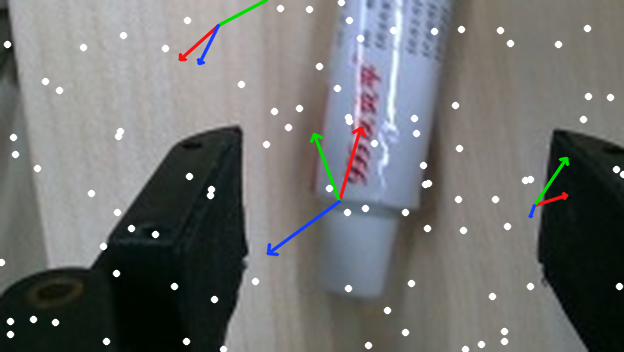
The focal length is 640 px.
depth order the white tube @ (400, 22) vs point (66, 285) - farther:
white tube @ (400, 22)
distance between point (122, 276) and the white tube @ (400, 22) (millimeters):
73
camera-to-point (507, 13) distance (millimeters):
137
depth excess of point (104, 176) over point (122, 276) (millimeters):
72
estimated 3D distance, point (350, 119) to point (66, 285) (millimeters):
65
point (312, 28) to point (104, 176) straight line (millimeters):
56
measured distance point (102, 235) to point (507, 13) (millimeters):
101
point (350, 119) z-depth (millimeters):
120
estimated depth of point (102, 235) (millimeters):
144
